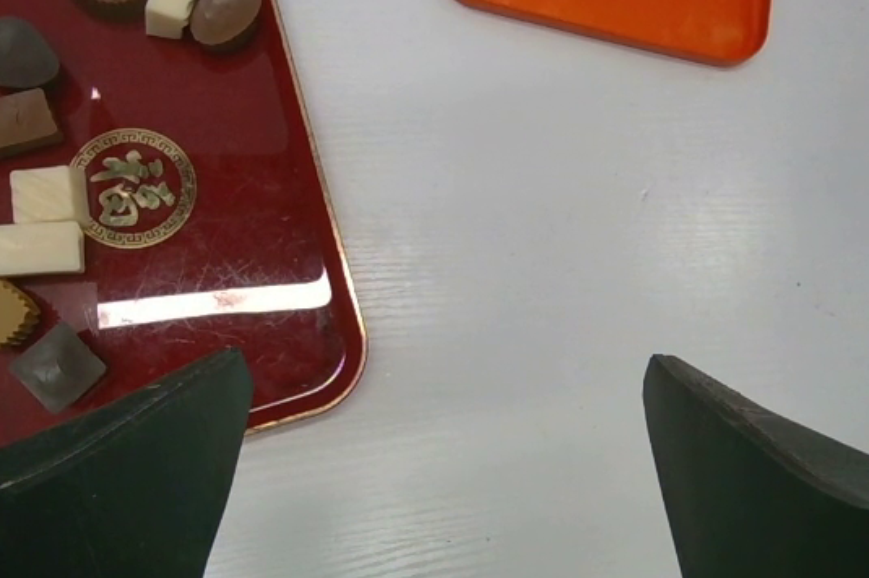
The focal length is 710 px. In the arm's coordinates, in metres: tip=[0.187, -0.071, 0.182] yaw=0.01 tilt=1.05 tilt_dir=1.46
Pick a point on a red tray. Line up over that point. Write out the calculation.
Red tray: at (244, 283)
Where the gripper would land: (384, 381)
Gap right in the picture: about -0.064 m
Gap up in the picture: about 0.044 m
Picture right, in the arm's axes = (cos(yaw), sin(yaw)) = (cos(0.01), sin(0.01)) = (1.000, 0.010)
Picture up, in the arm's axes = (-sin(yaw), cos(yaw)) = (-0.010, 1.000)
Move = gap right * picture right + gap up * picture up = -0.064 * (1.000, 0.010) + 0.044 * (-0.010, 1.000) = (-0.064, 0.043) m
Goal = tip + move = (0.187, -0.071) + (-0.064, 0.043) = (0.123, -0.028) m
Distance to move = sqrt((-0.064)^2 + 0.043^2) = 0.077 m
Already lined up (within 0.02 m)? 0.077 >= 0.02, so no
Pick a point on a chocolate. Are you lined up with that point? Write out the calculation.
Chocolate: at (13, 60)
Where the gripper would land: (384, 381)
Gap right in the picture: about -0.159 m
Gap up in the picture: about 0.131 m
Picture right, in the arm's axes = (cos(yaw), sin(yaw)) = (cos(0.01), sin(0.01)) = (1.000, 0.010)
Picture up, in the arm's axes = (-sin(yaw), cos(yaw)) = (-0.010, 1.000)
Move = gap right * picture right + gap up * picture up = -0.159 * (1.000, 0.010) + 0.131 * (-0.010, 1.000) = (-0.160, 0.129) m
Goal = tip + move = (0.187, -0.071) + (-0.160, 0.129) = (0.027, 0.058) m
Distance to move = sqrt((-0.160)^2 + 0.129^2) = 0.206 m
Lined up (within 0.02 m)? 0.206 >= 0.02, so no
